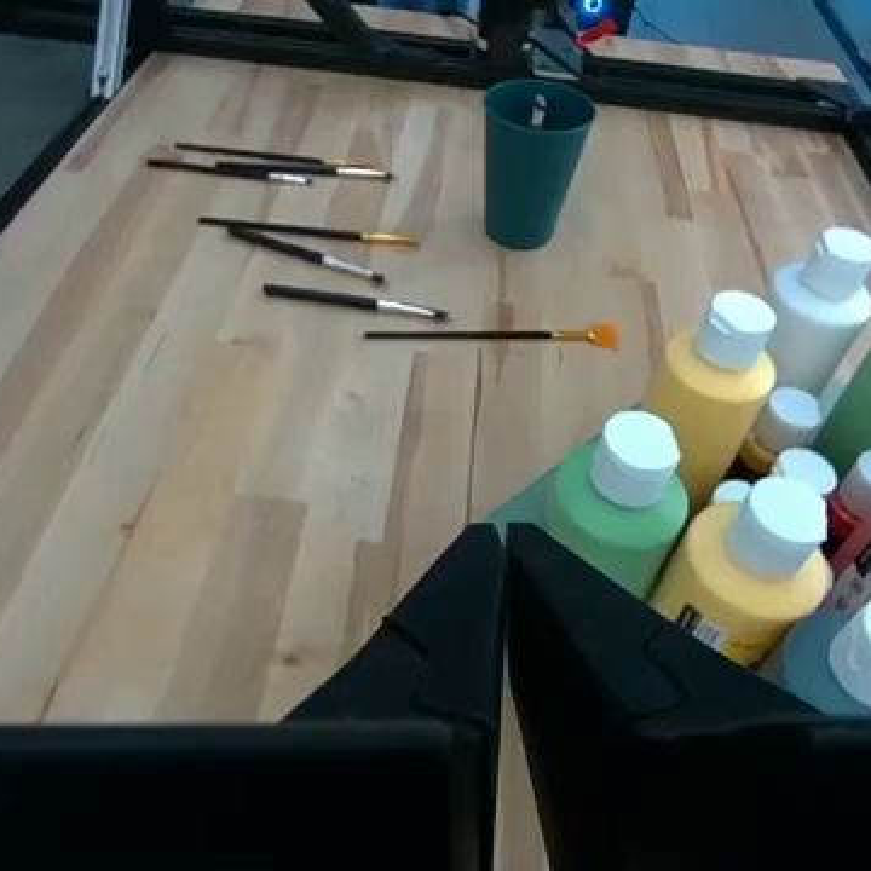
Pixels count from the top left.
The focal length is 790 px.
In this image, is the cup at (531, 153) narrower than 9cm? yes
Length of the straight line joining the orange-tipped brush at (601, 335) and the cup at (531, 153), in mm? roughly 141mm
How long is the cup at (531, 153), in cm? roughly 12.1cm
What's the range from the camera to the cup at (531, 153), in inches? roughly 22.3in
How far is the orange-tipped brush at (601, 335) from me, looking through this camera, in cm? roughly 55.7cm
